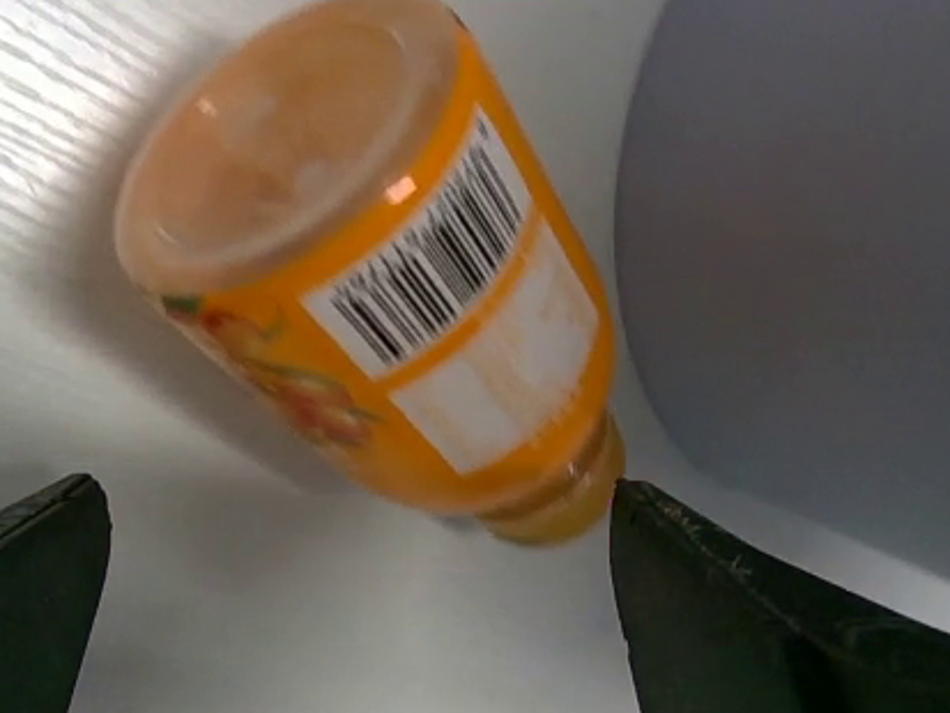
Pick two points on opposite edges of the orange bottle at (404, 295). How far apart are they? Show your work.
Physical size: about 5.5 cm
Endpoints: (286, 418), (535, 159)
Size in pixels = sqrt((535 - 286)^2 + (418 - 159)^2) = 359 px
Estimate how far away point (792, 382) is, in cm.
20.3
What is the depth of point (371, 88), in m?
0.129
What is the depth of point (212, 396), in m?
0.184
